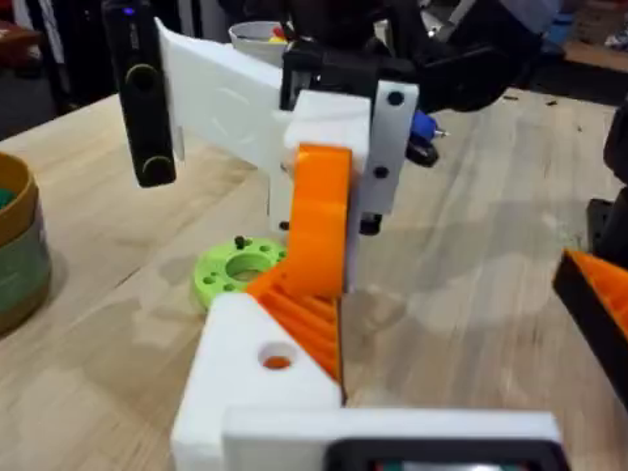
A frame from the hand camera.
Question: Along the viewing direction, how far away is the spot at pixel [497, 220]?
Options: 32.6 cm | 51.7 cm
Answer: 51.7 cm

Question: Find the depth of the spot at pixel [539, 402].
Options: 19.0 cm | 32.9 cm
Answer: 32.9 cm

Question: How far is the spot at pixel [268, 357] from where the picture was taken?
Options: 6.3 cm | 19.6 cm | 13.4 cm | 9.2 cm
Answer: 13.4 cm

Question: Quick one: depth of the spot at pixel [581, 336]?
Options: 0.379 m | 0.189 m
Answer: 0.379 m

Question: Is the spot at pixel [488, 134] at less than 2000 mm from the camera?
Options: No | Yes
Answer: Yes

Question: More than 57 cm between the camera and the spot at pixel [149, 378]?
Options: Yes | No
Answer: No

